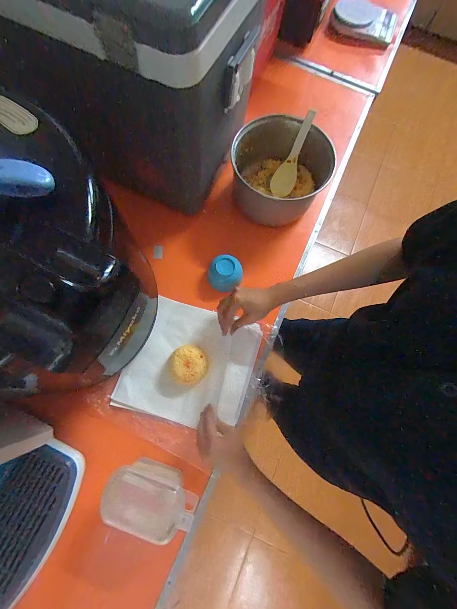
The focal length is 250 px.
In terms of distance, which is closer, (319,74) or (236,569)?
(319,74)

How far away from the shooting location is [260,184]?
69.2cm

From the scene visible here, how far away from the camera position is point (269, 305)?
49.7cm

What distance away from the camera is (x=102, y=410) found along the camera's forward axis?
1.668ft

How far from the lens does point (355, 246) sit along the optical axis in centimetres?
167.4

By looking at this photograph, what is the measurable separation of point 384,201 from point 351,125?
3.278 ft

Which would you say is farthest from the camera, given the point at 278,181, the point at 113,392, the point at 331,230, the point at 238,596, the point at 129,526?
the point at 331,230

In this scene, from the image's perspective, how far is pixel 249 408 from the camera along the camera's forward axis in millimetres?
528

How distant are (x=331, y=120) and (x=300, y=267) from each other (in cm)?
56.2

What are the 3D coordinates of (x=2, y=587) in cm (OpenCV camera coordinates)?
(-35.9, 44.9, 35.9)

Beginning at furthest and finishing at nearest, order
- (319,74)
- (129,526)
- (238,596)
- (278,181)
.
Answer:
(238,596), (319,74), (278,181), (129,526)

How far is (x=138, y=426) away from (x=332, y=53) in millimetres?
1257

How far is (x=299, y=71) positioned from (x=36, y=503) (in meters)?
1.28

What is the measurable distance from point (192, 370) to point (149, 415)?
137 millimetres

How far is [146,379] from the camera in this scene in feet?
1.73

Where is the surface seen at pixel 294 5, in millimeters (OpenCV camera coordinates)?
(176, -816, 709)

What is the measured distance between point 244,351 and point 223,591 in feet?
3.96

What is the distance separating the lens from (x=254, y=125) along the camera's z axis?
591 millimetres

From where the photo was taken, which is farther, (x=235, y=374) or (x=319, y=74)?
(x=319, y=74)

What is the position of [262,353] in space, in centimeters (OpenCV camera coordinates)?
(7.3, 11.4, 55.6)

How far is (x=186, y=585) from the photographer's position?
102.6 cm

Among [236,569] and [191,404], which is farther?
[236,569]

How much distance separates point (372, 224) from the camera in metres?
1.70
